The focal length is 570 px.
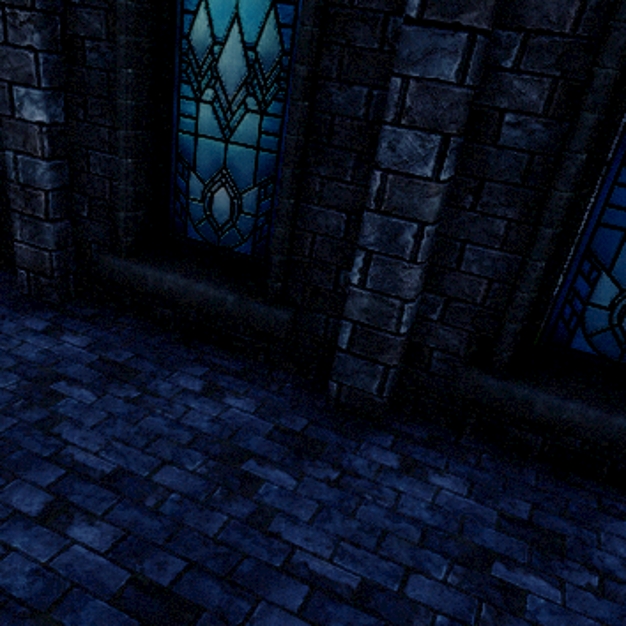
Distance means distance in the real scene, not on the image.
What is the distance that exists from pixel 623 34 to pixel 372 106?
132 centimetres

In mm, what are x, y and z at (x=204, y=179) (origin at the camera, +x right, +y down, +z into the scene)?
(-862, -1007, 4531)

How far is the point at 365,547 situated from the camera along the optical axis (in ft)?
9.41

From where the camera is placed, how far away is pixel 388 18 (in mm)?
3484

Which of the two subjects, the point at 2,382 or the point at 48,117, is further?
the point at 48,117

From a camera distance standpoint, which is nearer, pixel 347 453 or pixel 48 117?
pixel 347 453

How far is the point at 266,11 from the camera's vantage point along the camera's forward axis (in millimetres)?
3979

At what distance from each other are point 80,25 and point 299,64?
5.92 ft

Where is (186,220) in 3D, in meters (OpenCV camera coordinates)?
(-1.05, -0.73, 4.70)

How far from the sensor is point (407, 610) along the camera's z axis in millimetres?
2538

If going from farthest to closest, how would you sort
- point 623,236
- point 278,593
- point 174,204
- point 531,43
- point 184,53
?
point 174,204 → point 184,53 → point 623,236 → point 531,43 → point 278,593

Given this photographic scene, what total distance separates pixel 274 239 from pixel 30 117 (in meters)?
2.10

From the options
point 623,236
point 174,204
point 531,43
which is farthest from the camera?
point 174,204

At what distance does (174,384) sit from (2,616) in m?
2.03

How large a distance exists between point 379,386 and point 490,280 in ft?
3.26

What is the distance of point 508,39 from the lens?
10.8 ft

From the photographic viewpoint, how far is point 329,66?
368 centimetres

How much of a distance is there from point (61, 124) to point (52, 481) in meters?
2.88

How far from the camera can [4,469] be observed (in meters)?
2.95

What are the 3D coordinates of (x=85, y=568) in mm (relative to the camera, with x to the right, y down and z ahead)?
(-1057, 1189, 2450)

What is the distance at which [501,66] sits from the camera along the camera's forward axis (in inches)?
131

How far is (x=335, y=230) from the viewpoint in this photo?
3981 millimetres

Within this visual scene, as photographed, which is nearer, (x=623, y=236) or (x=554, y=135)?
(x=554, y=135)
